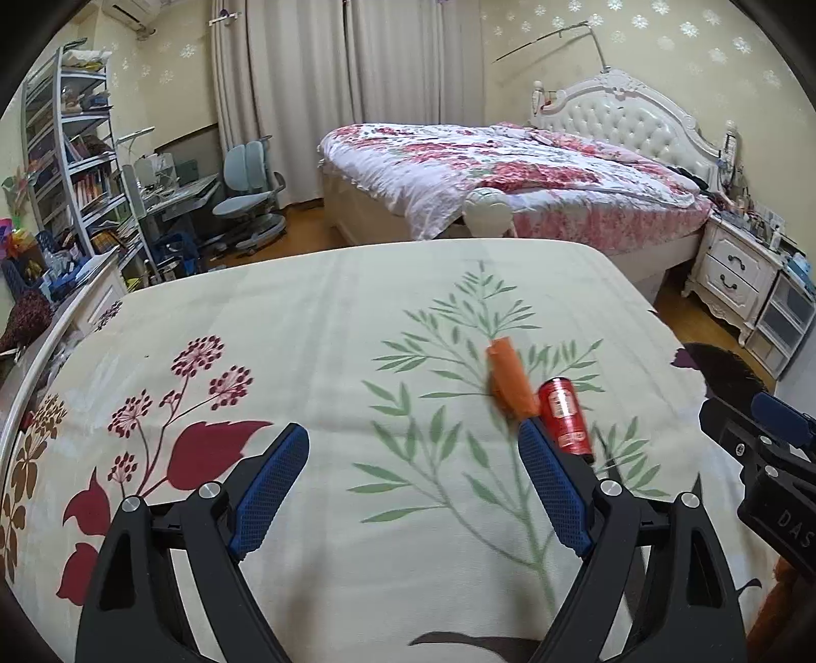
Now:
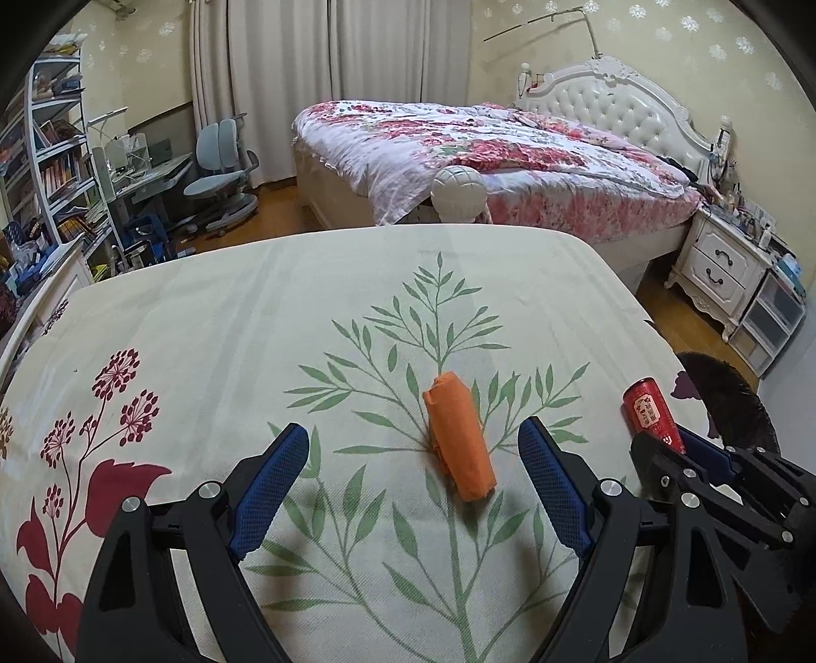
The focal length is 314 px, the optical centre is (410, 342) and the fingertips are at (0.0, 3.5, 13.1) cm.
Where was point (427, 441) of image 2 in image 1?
[488, 388]
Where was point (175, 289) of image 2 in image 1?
[246, 290]
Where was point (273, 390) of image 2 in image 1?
[361, 359]
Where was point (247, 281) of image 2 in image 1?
[319, 282]
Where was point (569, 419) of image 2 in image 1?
[590, 376]
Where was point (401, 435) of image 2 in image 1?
[468, 385]
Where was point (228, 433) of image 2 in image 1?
[327, 392]
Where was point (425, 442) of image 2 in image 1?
[487, 389]
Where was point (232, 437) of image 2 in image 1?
[330, 394]
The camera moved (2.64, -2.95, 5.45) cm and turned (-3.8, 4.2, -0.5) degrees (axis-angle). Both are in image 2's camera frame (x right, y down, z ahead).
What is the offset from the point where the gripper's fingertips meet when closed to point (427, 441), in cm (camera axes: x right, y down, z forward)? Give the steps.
Match in image 1: (488, 388)
Lens distortion: small
Without the rotation = (488, 388) rotated by (3.8, -4.2, 0.5) degrees = (463, 367)
Parallax in y = 367 - 441 = -74 px
Pixels from centre = 367 - 342 = 25 px
Depth = (focal length * move down - pixels from centre * move ahead) / parallax = (314 * (-2.95) - 25 * 5.45) / (-74) = (-926.3 - 136.25) / (-74) = -1062.55 / (-74) = 14.4 cm
Right of the camera = (x - centre x) * depth / focal length = (427 - 410) * 14.4 / 314 = 0.8 cm
Down from the camera = (y - centre y) * depth / focal length = (441 - 342) * 14.4 / 314 = 4.5 cm
From the fingertips = (right, down, depth) - fingertips = (0.8, 4.5, 14.4) - (0.0, 3.5, 13.1) = (0.8, 1.0, 1.3) cm
Would the fingertips close on that exact spot? maybe
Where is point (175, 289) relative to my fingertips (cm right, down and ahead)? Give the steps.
Match in image 1: (246, 290)
Lens distortion: too large to triangulate
Depth by eye: about 23.5 cm
Right of the camera: about -22.5 cm
Down from the camera: about -5.1 cm
From the fingertips = (right, down, depth) - fingertips = (-22.5, -5.1, 23.5) - (0.0, 3.5, 13.1) = (-22.5, -8.6, 10.4) cm
Would the fingertips close on that exact spot? no
